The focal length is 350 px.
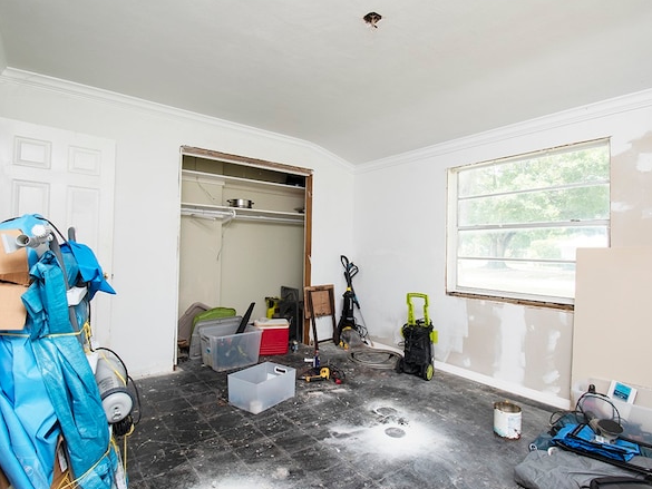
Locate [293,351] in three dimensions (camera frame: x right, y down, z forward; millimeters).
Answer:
(-395, 1296, 4277)

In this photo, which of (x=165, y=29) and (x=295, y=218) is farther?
(x=295, y=218)

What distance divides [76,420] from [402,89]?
3.08 m

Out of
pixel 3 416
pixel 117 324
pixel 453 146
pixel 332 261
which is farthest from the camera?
pixel 332 261

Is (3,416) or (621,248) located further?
(621,248)

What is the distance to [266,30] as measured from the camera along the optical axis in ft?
7.46

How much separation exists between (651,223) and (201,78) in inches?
142

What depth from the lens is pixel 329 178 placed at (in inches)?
189

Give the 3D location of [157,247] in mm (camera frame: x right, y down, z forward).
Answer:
(-1644, 32, 3424)

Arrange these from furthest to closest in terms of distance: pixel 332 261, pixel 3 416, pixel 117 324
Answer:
1. pixel 332 261
2. pixel 117 324
3. pixel 3 416

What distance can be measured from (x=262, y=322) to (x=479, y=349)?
7.62 feet

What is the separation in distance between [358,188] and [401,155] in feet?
2.79

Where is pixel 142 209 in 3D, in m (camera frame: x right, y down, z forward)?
(-1.75, -0.33, 3.34)

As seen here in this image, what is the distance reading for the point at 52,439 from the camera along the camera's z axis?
4.15 feet

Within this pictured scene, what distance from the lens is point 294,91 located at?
10.3ft

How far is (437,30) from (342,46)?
2.02 feet

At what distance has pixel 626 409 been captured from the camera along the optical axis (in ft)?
7.96

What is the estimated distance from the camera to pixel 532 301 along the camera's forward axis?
3219mm

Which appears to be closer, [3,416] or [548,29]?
[3,416]

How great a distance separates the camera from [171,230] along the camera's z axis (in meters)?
3.51

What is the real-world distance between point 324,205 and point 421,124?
65.3 inches

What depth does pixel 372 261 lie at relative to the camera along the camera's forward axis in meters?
4.71

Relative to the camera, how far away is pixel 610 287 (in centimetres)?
270
